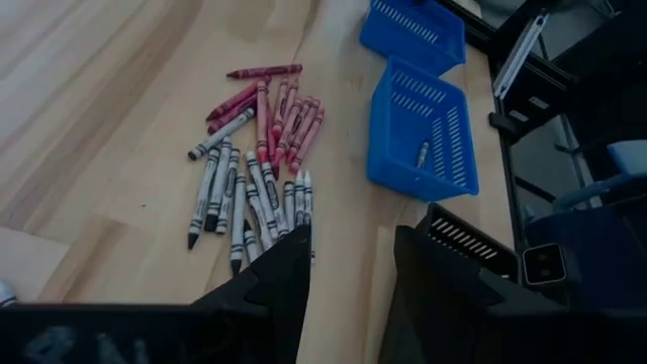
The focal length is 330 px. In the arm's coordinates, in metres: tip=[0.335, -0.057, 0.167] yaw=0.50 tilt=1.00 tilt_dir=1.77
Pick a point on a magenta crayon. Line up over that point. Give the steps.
Magenta crayon: at (288, 69)
Where the gripper would land: (241, 327)
Error right in the image: about 0.008 m
Error up in the image: about 0.270 m
Image right, in the arm's axes = (cos(yaw), sin(yaw)) = (cos(0.50), sin(0.50)) = (0.878, 0.479)
Image up, in the arm's axes = (-sin(yaw), cos(yaw)) = (-0.479, 0.878)
Move = error right * image right + error up * image up = 0.008 * (0.878, 0.479) + 0.270 * (-0.479, 0.878) = (-0.122, 0.241) m
Goal = tip + move = (0.335, -0.057) + (-0.122, 0.241) = (0.213, 0.184) m
Distance to move = sqrt((-0.122)^2 + 0.241^2) = 0.270 m
Lined up already (within 0.02 m)? 0.270 >= 0.02, so no
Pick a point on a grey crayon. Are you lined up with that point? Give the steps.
Grey crayon: at (225, 148)
Where the gripper would land: (241, 327)
Error right in the image: about -0.039 m
Error up in the image: about 0.144 m
Image right, in the arm's axes = (cos(yaw), sin(yaw)) = (cos(0.50), sin(0.50)) = (0.878, 0.479)
Image up, in the arm's axes = (-sin(yaw), cos(yaw)) = (-0.479, 0.878)
Move = error right * image right + error up * image up = -0.039 * (0.878, 0.479) + 0.144 * (-0.479, 0.878) = (-0.103, 0.108) m
Goal = tip + move = (0.335, -0.057) + (-0.103, 0.108) = (0.232, 0.051) m
Distance to move = sqrt((-0.103)^2 + 0.108^2) = 0.149 m
Lined up (within 0.02 m)? 0.149 >= 0.02, so no
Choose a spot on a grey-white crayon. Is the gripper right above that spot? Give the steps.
Grey-white crayon: at (244, 117)
Where the gripper would land: (241, 327)
Error right in the image: about -0.029 m
Error up in the image: about 0.183 m
Image right, in the arm's axes = (cos(yaw), sin(yaw)) = (cos(0.50), sin(0.50)) = (0.878, 0.479)
Image up, in the arm's axes = (-sin(yaw), cos(yaw)) = (-0.479, 0.878)
Move = error right * image right + error up * image up = -0.029 * (0.878, 0.479) + 0.183 * (-0.479, 0.878) = (-0.113, 0.147) m
Goal = tip + move = (0.335, -0.057) + (-0.113, 0.147) = (0.222, 0.090) m
Distance to move = sqrt((-0.113)^2 + 0.147^2) = 0.185 m
Lined up (within 0.02 m)? 0.185 >= 0.02, so no
